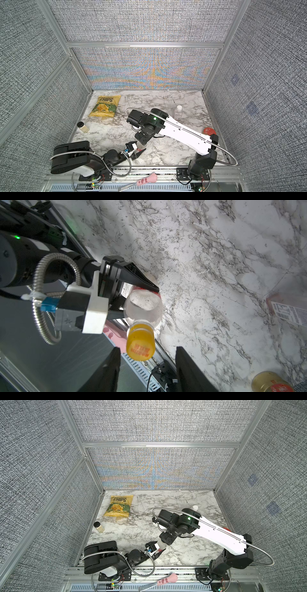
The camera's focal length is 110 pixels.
Current distance from fingertips to the orange-yellow cap located at (141, 346)? Tell me briefly.
Answer: I'd put it at 1.0 cm.
